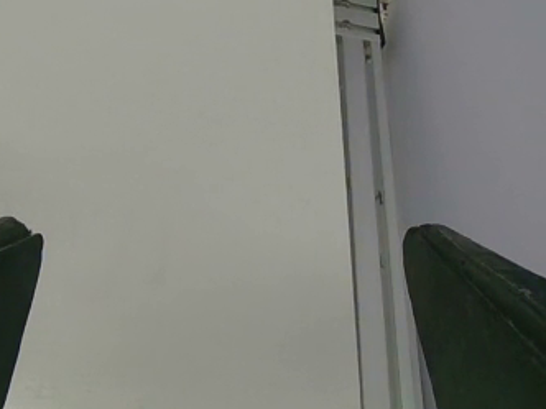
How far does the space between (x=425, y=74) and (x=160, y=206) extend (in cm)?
27.7

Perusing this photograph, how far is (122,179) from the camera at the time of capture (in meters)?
0.478

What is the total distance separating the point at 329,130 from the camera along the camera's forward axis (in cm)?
55.3

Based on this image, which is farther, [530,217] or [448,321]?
[530,217]

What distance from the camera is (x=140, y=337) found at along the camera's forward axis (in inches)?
16.95

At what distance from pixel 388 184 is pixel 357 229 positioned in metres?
0.064

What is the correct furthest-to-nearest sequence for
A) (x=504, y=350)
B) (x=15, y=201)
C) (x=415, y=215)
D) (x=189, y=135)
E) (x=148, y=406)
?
(x=415, y=215), (x=189, y=135), (x=15, y=201), (x=148, y=406), (x=504, y=350)

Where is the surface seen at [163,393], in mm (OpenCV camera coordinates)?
(-70, 120, 419)

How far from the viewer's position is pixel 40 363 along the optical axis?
1.331 feet

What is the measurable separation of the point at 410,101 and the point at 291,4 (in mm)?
145

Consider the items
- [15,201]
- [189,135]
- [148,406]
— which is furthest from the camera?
[189,135]

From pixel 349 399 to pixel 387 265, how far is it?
122 millimetres

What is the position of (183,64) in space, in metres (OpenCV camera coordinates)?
(-0.077, -0.120, 0.542)

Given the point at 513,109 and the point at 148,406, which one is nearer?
the point at 148,406

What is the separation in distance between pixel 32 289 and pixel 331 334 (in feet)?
1.134

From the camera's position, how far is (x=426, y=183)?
0.560m

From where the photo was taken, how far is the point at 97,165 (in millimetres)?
478

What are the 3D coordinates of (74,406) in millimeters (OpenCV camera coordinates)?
(-123, 124, 401)

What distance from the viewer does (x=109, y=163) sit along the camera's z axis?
48.2 centimetres

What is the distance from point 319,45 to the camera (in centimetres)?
59.6

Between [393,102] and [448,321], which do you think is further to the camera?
[393,102]

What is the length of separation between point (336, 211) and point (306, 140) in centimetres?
6.7

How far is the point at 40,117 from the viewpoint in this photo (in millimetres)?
483
